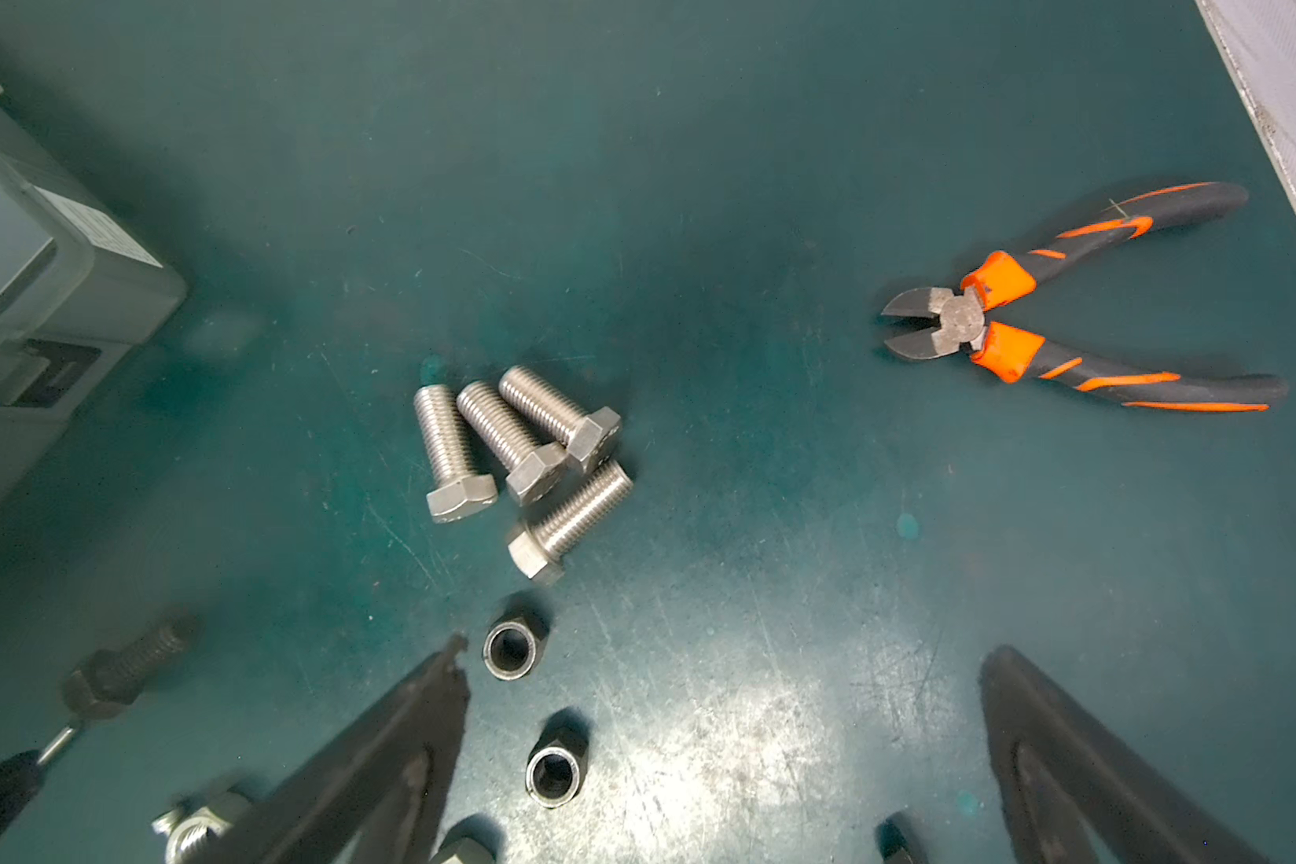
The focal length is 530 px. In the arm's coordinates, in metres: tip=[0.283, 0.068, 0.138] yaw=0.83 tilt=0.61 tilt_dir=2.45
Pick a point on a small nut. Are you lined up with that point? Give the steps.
Small nut: at (554, 766)
Going straight down, the gripper lands at: (726, 553)
Offset right in the picture ≈ -0.070 m
Offset up in the picture ≈ -0.076 m
Picture right, in the arm's axes = (cos(yaw), sin(yaw)) = (cos(0.83), sin(0.83)) = (0.675, 0.738)
Picture up, in the arm's axes = (-sin(yaw), cos(yaw)) = (-0.738, 0.675)
Move = offset right × picture right + offset up × picture up = -0.070 × (0.675, 0.738) + (-0.076) × (-0.738, 0.675) = (0.009, -0.103) m
New position = tip + move = (0.283, 0.068) + (0.009, -0.103) = (0.292, -0.035) m
Length of the move = √(0.009² + (-0.103)²) = 0.103 m
Lined up (within 0.02 m)? 0.103 ≥ 0.02, so no
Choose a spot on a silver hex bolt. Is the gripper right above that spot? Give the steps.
Silver hex bolt: at (544, 540)
Going straight down, the gripper lands at: (726, 553)
Offset right in the picture ≈ -0.072 m
Offset up in the picture ≈ 0.007 m
Picture right, in the arm's axes = (cos(yaw), sin(yaw)) = (cos(0.83), sin(0.83)) = (0.675, 0.738)
Picture up, in the arm's axes = (-sin(yaw), cos(yaw)) = (-0.738, 0.675)
Move = offset right × picture right + offset up × picture up = -0.072 × (0.675, 0.738) + 0.007 × (-0.738, 0.675) = (-0.054, -0.048) m
New position = tip + move = (0.283, 0.068) + (-0.054, -0.048) = (0.229, 0.020) m
Length of the move = √((-0.054)² + (-0.048)²) = 0.072 m
Lined up (within 0.02 m)? 0.072 ≥ 0.02, so no
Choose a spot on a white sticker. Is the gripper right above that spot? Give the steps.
White sticker: at (104, 232)
Going straight down, the gripper lands at: (726, 553)
Offset right in the picture ≈ -0.242 m
Offset up in the picture ≈ 0.121 m
Picture right, in the arm's axes = (cos(yaw), sin(yaw)) = (cos(0.83), sin(0.83)) = (0.675, 0.738)
Picture up, in the arm's axes = (-sin(yaw), cos(yaw)) = (-0.738, 0.675)
Move = offset right × picture right + offset up × picture up = -0.242 × (0.675, 0.738) + 0.121 × (-0.738, 0.675) = (-0.253, -0.097) m
New position = tip + move = (0.283, 0.068) + (-0.253, -0.097) = (0.030, -0.029) m
Length of the move = √((-0.253)² + (-0.097)²) = 0.271 m
Lined up (within 0.02 m)? 0.271 ≥ 0.02, so no
